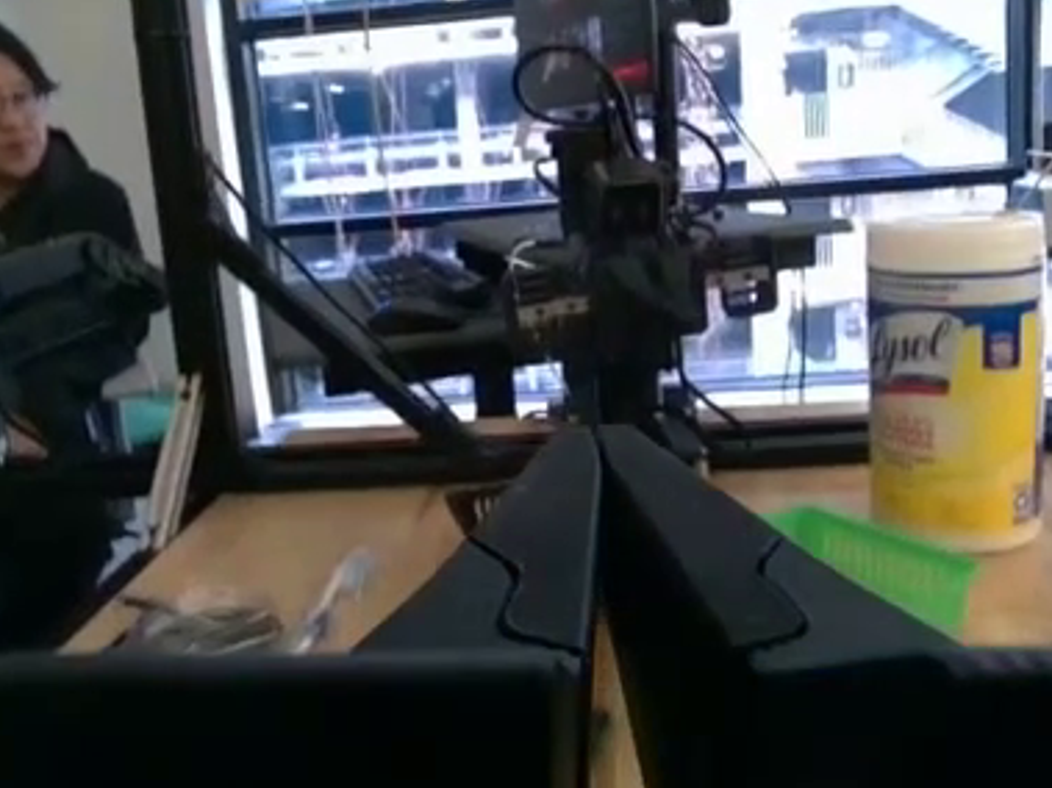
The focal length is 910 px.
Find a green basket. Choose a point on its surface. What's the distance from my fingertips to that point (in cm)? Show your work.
Where the fingertips would meet: at (607, 457), depth ≈ 10.9 cm
Green basket: at (920, 575), depth ≈ 45.8 cm
Ahead = object depth - fingertip depth = 45.8 - 10.9 = 34.9 cm
Right of the fingertips ≈ 19.3 cm
Down from the fingertips ≈ 12.0 cm
Straight-line distance = sqrt(ahead^2 + right^2 + down^2) = sqrt(34.9^2 + 19.3^2 + 12.0^2) = 41.6 cm
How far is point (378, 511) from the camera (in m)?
0.718
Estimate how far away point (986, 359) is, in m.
0.540
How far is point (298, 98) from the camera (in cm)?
357.8
